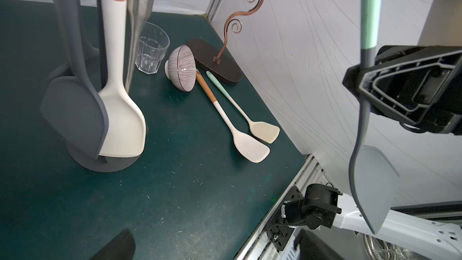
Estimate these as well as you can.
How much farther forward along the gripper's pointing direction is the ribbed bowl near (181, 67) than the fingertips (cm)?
Approximately 42.0 centimeters.
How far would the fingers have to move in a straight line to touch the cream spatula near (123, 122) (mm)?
Approximately 207 millimeters.
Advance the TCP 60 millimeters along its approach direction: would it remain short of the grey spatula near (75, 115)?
Yes.
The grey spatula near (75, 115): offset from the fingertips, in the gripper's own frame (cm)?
Left: 17.8 centimeters / up: 2.1 centimeters / forward: 14.5 centimeters.
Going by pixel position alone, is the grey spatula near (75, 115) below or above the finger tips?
Above.
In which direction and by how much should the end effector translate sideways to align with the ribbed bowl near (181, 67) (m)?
Left: 0.090 meters.
